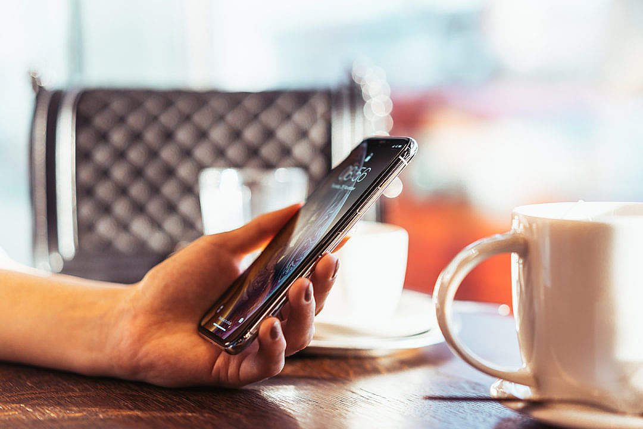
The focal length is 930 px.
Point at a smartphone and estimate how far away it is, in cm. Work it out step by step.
Position in the image: (305, 241)
Edges: (212, 341), (401, 137)
Size in pixels = sqrt((401 - 212)^2 + (341 - 137)^2) = 278 px
Real size: about 14.1 cm
Distance from the camera = focal length * real size / size in pixels = 930 * 14.1 / 278 = 47.2 cm
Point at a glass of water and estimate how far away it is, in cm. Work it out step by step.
Position in the image: (246, 194)
Edges: (201, 204), (306, 180)
Size in pixels = sqrt((306 - 201)^2 + (204 - 180)^2) = 108 px
Real size: about 9.1 cm
Distance from the camera = focal length * real size / size in pixels = 930 * 9.1 / 108 = 78.4 cm
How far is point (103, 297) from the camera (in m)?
0.523
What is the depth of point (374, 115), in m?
1.040
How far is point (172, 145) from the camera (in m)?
1.056
